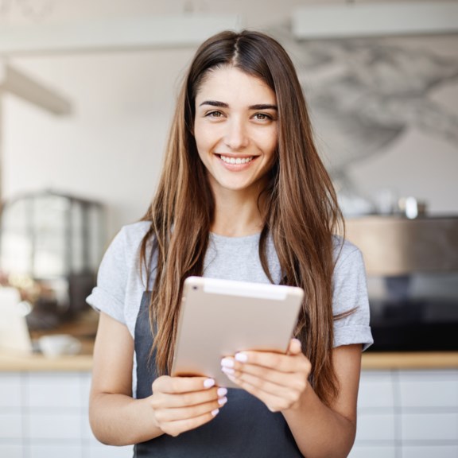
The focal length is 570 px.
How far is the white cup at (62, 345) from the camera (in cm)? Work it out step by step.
Edge pixels: (39, 347), (81, 343)
True size ≈ 20.2 cm
Size in the image = √((81 - 39)² + (347 - 343)²) = 42 px
Depth = focal length × true size / size in the image = 570 × 20.2 / 42 = 274.1 cm
